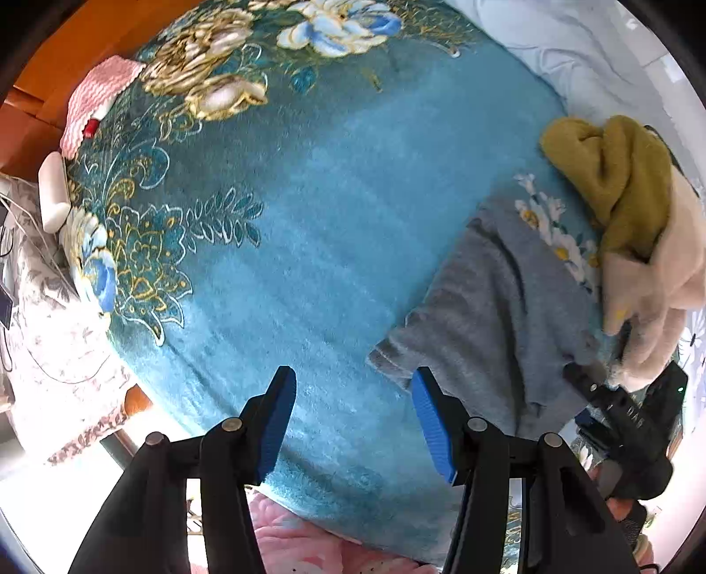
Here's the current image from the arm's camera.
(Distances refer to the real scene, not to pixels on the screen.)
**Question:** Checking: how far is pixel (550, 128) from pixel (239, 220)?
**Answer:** ~42.9 cm

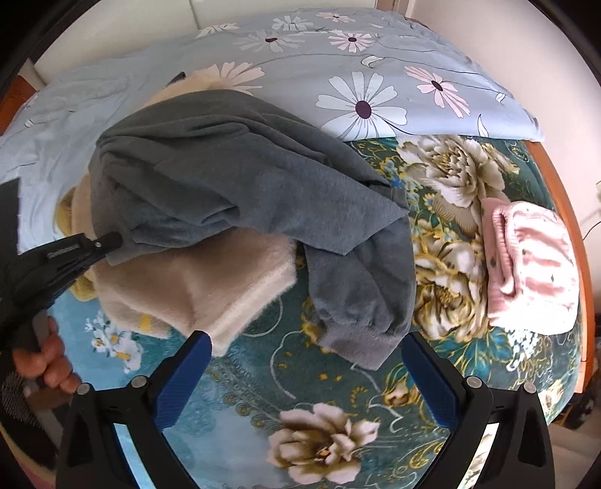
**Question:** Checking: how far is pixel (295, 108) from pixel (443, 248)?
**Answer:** ~31.9 cm

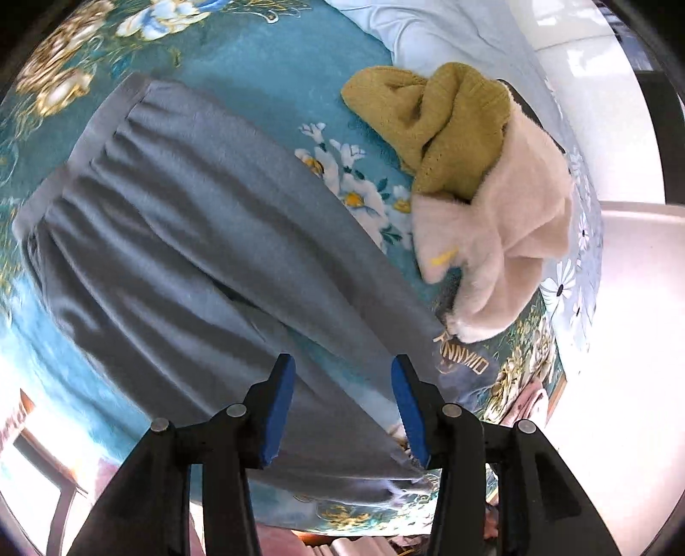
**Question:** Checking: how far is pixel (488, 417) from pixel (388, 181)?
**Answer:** ~57.6 cm

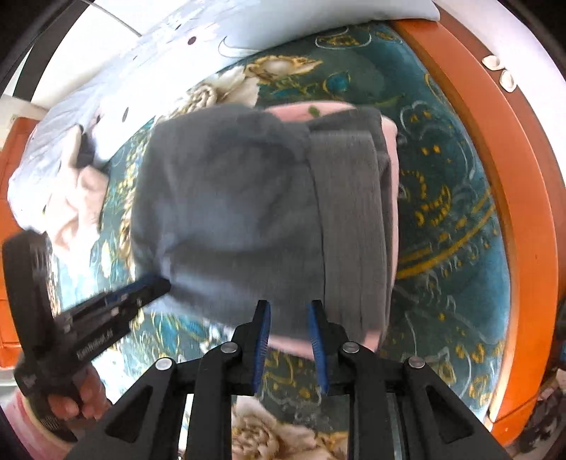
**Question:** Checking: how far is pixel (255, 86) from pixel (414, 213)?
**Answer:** ~28.8 cm

